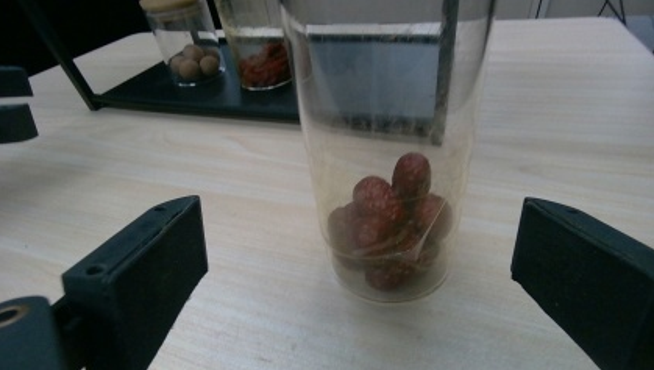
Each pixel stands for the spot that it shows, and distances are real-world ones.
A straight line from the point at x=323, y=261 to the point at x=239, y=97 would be 227 mm long.
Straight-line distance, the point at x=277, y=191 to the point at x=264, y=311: 90 mm.
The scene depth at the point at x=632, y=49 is 337 mm.
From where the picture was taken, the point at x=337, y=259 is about 158 mm away.
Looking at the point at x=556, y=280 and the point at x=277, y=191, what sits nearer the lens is the point at x=556, y=280.
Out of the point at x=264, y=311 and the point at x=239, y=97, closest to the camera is the point at x=264, y=311.
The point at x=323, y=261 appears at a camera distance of 183 mm.
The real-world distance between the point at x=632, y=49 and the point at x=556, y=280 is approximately 393 mm.
